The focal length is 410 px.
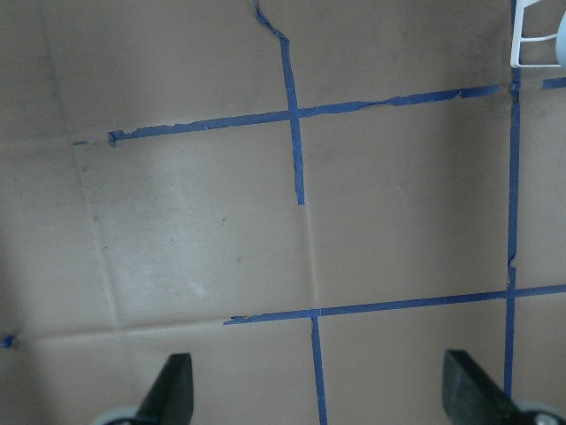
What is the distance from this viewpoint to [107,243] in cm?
48.9

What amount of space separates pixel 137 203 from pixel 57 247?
11.6cm

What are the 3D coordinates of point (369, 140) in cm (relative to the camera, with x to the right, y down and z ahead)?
(9.0, -7.7, 45.4)

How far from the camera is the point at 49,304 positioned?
51.1 cm

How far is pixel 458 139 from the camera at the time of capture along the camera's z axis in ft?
1.481

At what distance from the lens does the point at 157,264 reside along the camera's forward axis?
494mm

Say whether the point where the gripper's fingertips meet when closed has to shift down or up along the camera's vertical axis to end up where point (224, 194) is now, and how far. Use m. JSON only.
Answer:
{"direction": "up", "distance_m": 0.078}

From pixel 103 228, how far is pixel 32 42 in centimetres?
21.5

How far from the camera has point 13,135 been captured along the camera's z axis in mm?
460

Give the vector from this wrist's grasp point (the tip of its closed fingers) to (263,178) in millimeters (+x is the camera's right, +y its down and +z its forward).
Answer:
(-38, -96, 307)

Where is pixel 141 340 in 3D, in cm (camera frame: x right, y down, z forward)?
(-18.7, 16.6, 52.0)

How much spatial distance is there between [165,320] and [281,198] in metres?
0.214

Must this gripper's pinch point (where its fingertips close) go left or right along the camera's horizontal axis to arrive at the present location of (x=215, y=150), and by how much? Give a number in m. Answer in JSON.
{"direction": "left", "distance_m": 0.093}

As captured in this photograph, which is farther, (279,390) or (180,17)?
(279,390)

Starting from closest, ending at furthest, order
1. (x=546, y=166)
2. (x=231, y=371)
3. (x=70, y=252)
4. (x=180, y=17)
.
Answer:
(x=180, y=17)
(x=546, y=166)
(x=70, y=252)
(x=231, y=371)

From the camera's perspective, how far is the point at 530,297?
1.625 feet

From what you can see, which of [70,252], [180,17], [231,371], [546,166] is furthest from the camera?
[231,371]

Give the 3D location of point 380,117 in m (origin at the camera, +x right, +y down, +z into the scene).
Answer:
(0.101, -0.101, 0.448)

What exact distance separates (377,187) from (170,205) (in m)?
0.240

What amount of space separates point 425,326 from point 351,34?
35.4 cm

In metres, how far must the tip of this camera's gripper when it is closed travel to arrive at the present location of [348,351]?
0.384

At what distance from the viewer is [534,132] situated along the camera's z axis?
448 mm

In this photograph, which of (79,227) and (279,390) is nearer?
(79,227)

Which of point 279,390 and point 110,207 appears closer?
point 110,207

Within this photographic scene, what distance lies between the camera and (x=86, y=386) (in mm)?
539

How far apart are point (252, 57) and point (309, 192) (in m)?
0.160

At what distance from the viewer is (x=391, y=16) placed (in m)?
0.423
